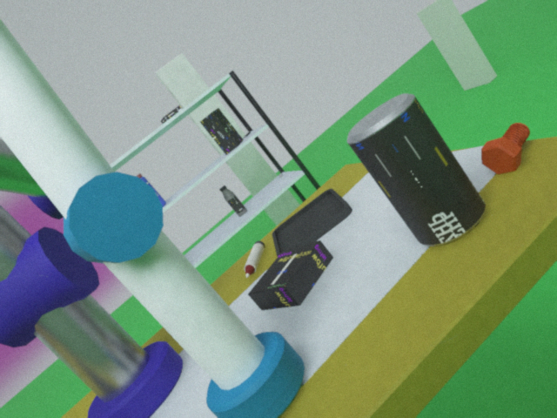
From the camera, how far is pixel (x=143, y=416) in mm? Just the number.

482

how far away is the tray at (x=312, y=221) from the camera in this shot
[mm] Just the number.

670

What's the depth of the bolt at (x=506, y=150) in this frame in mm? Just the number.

404

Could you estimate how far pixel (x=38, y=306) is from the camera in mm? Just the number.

463

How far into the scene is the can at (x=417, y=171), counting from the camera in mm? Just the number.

360

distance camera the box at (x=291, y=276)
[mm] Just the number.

478

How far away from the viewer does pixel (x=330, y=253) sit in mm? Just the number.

516

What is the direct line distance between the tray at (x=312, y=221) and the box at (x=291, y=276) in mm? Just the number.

202

